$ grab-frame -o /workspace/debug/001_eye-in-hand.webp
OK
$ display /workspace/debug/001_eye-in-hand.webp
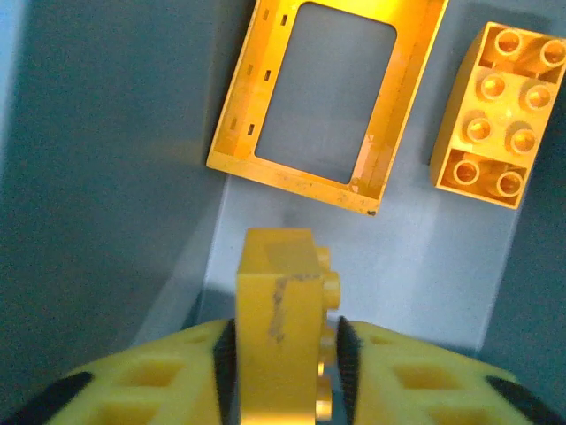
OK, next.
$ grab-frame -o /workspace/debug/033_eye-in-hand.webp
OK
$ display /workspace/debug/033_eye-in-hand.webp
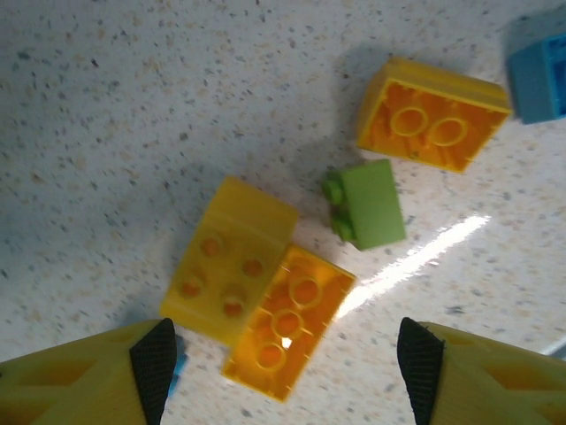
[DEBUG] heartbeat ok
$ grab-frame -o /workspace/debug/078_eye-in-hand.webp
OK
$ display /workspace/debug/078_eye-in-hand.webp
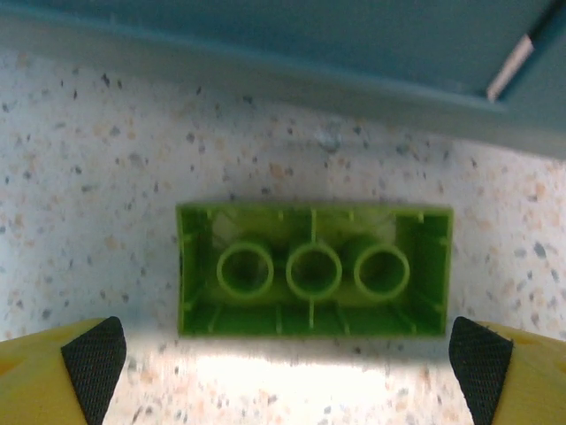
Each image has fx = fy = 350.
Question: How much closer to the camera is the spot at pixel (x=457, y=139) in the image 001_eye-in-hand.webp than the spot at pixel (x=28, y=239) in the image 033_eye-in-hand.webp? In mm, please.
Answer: 25 mm

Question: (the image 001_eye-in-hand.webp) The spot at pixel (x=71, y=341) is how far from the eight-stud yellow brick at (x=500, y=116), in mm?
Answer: Around 152 mm

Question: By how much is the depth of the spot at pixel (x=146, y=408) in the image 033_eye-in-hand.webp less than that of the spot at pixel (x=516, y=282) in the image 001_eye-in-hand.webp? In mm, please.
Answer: 58 mm

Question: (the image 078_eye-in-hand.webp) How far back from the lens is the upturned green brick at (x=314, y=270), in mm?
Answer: Around 95 mm

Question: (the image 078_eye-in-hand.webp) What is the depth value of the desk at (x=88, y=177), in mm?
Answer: Around 99 mm

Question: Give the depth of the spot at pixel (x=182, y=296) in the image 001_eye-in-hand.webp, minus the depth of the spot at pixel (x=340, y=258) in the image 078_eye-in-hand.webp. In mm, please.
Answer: 43 mm

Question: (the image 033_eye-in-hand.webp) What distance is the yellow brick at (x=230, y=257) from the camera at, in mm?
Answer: Around 120 mm

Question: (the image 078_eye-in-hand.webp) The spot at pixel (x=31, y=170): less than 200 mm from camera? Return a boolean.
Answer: True

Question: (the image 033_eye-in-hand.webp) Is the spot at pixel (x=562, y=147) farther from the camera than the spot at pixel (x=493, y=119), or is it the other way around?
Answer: The spot at pixel (x=562, y=147)

